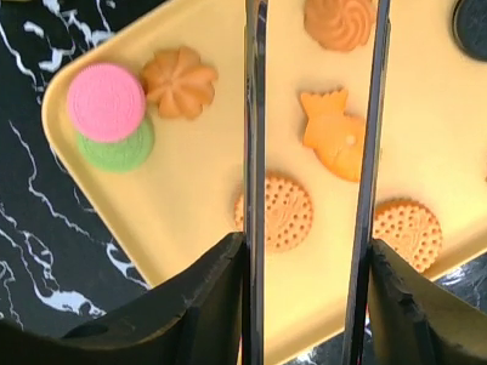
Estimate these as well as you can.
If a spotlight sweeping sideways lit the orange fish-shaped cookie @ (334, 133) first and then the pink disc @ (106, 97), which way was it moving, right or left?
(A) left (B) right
A
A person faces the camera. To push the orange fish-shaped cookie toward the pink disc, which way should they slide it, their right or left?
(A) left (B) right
B
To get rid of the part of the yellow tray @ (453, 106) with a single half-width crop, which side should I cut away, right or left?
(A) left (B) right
B
